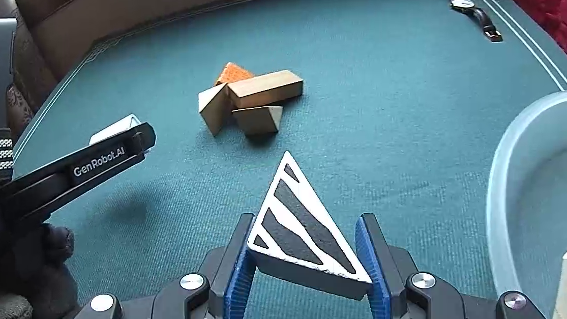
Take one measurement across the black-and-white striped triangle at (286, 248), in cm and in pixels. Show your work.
Physical size ≈ 3.0 cm
Edge pixels: (257, 268), (333, 219)
Apparent size = √((333 - 257)² + (268 - 219)²) = 90 px
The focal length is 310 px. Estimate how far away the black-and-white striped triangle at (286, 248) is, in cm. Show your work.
Depth = focal length × physical size / apparent size = 310 × 3.0 / 90 = 10.3 cm
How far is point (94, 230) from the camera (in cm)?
20.6
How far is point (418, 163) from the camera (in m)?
0.20
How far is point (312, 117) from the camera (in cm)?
24.9
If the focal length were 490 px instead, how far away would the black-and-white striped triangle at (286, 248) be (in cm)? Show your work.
Depth = focal length × physical size / apparent size = 490 × 3.0 / 90 = 16.3 cm
